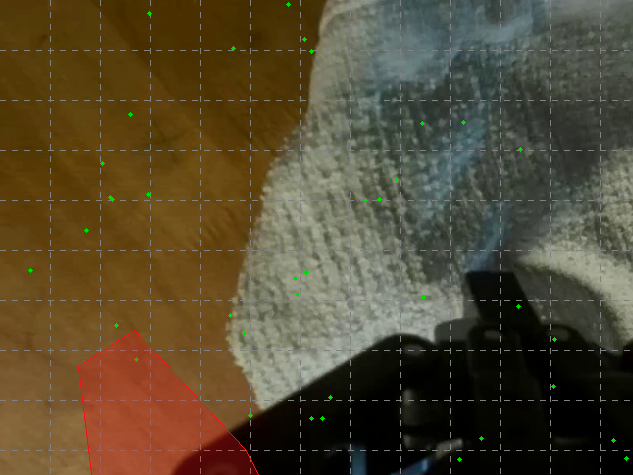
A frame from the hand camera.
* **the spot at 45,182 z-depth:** 195 mm
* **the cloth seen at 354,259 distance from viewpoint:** 160 mm
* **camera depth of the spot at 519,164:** 171 mm
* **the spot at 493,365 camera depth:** 108 mm
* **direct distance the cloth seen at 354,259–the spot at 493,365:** 60 mm
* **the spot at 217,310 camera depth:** 207 mm
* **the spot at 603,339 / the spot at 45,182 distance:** 191 mm
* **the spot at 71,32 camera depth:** 185 mm
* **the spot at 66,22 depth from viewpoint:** 184 mm
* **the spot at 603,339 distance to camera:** 187 mm
